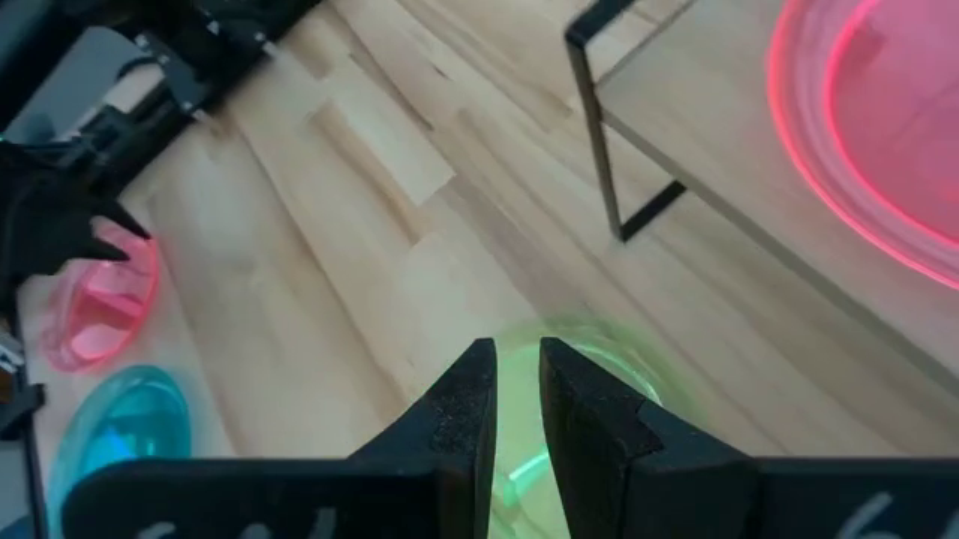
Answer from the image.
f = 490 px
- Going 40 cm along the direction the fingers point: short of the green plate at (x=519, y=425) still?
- no
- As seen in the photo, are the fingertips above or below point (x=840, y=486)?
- above
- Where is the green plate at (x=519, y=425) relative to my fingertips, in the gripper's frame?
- right by 1.6 cm, then down by 13.8 cm, then forward by 15.2 cm
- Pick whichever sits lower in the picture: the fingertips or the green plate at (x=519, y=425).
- the green plate at (x=519, y=425)
